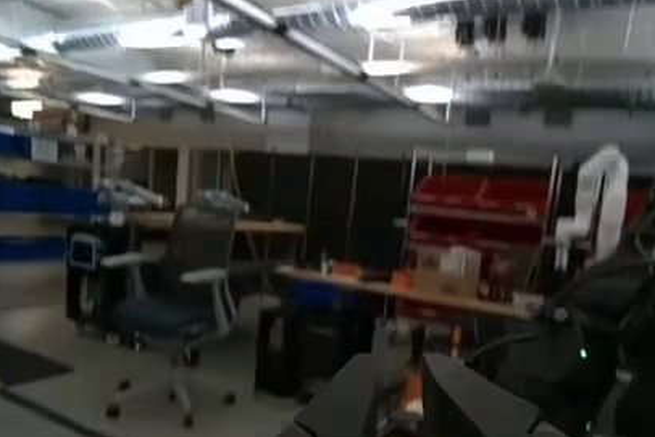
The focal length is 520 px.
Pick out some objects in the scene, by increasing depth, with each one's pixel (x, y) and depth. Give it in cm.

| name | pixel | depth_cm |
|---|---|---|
| gray office chair | [189, 305] | 287.9 |
| cardboard box | [441, 271] | 294.6 |
| blue storage bin | [312, 295] | 358.1 |
| red storage bin | [447, 191] | 392.4 |
| blue storage bin | [21, 145] | 513.4 |
| blue storage bin | [75, 202] | 522.1 |

